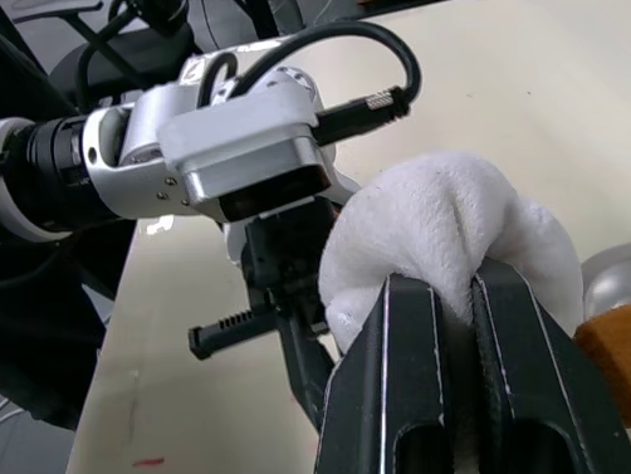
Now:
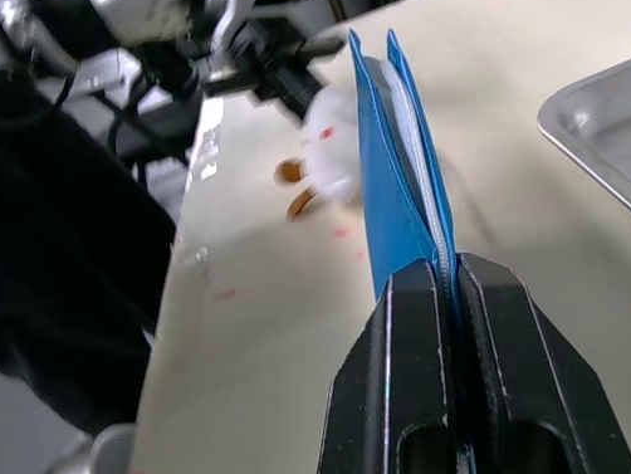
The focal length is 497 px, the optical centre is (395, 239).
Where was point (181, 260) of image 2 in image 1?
[105, 380]
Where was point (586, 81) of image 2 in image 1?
[628, 255]
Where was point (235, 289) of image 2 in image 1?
[162, 456]
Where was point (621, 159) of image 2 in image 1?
out of view
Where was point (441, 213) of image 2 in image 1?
moved
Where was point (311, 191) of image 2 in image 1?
hidden
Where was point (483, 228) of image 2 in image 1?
hidden
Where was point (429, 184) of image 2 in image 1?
moved
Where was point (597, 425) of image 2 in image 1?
on the gripper
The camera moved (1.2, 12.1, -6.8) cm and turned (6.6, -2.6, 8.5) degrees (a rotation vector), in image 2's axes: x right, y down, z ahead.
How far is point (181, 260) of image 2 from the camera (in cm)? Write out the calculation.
In image 1: (105, 380)
Lens distortion: small
With the camera's turn undone = (105, 380) rotated by (-6.6, 2.6, -8.5) degrees = (151, 481)
Disparity in y = 481 - 260 = 221 px
Pixels from centre = 481 - 239 = 242 px
Depth = (focal length * move down - pixels from centre * move ahead) / disparity = (497 * 12.1 - 242 * (-6.8)) / 221 = (6013.7 - (-1645.6)) / 221 = 7659.3 / 221 = 34.7 cm
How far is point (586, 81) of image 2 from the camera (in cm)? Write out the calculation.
In image 1: (628, 255)
Lens distortion: small
With the camera's turn undone = (628, 255) rotated by (-6.6, 2.6, -8.5) degrees = (662, 276)
Disparity in y = 276 - 81 = 195 px
Pixels from centre = 276 - 239 = 37 px
Depth = (focal length * move down - pixels from centre * move ahead) / disparity = (497 * 12.1 - 37 * (-6.8)) / 195 = (6013.7 - (-251.6)) / 195 = 6265.3 / 195 = 32.1 cm
